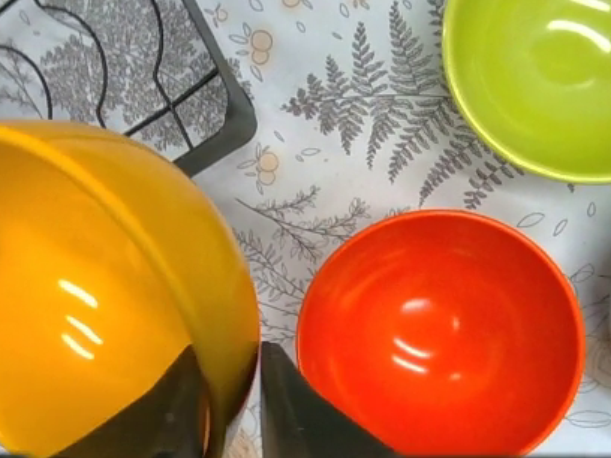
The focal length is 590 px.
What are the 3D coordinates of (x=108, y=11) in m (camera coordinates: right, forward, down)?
(-0.104, 0.312, -0.115)

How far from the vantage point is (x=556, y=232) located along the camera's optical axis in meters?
0.289

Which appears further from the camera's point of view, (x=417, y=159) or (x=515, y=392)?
(x=417, y=159)

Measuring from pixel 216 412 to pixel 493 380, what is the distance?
17.6 centimetres

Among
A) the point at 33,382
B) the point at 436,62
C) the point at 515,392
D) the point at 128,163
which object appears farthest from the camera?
the point at 436,62

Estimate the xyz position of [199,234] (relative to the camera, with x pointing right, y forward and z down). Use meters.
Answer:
(-0.023, 0.126, 0.001)

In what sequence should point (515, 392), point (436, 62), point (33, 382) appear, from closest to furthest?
point (33, 382)
point (515, 392)
point (436, 62)

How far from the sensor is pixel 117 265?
6.96 inches

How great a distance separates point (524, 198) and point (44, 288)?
0.716ft

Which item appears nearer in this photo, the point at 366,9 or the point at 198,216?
the point at 198,216

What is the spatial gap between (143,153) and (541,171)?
0.158 meters

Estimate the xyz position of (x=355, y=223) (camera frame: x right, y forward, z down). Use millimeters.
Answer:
(24, 301, -2)

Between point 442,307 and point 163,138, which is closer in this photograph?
point 442,307

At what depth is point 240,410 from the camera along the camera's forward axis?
133mm

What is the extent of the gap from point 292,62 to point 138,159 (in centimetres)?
18.7

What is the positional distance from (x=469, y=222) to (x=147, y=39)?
189 millimetres

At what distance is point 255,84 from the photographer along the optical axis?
30.4 cm

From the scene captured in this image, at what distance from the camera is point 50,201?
162 mm

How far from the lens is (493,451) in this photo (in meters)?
0.246

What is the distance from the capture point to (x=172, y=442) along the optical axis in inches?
3.16

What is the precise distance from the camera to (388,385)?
0.271 metres

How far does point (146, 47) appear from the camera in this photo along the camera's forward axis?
31.0 cm

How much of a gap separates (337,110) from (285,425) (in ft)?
0.748
